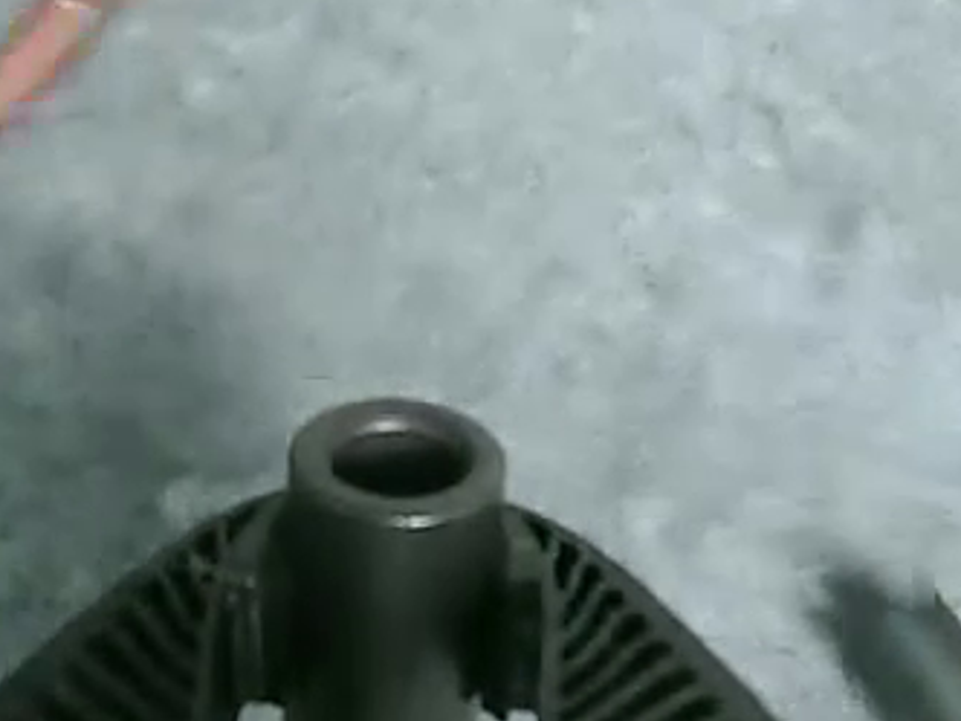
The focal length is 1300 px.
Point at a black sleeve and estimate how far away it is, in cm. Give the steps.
Position in the image: (392, 545)
Endpoints: (262, 604), (502, 617)
Span in the image = √((502 - 262)² + (617 - 604)²) = 240 px
True span ≈ 2.1 cm
Depth = focal length × true span / span in the image = 1300 × 2.1 / 240 = 11.4 cm
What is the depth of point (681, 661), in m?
0.100
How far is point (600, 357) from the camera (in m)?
0.223
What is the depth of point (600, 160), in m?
0.244
